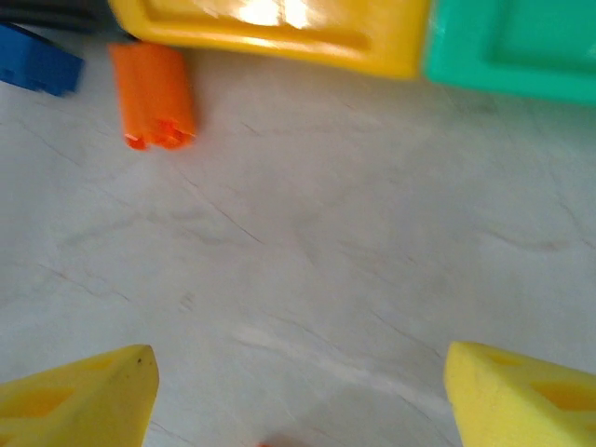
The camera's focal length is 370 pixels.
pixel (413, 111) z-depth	14.3 cm.
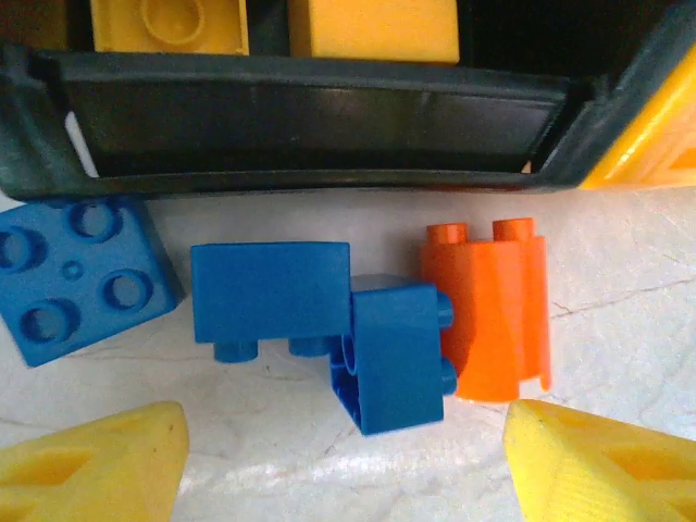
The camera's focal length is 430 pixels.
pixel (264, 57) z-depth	7.0 cm.
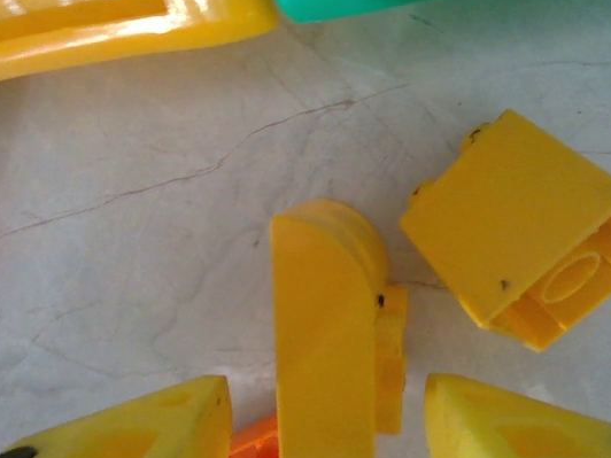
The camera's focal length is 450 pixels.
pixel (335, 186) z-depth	10.9 cm.
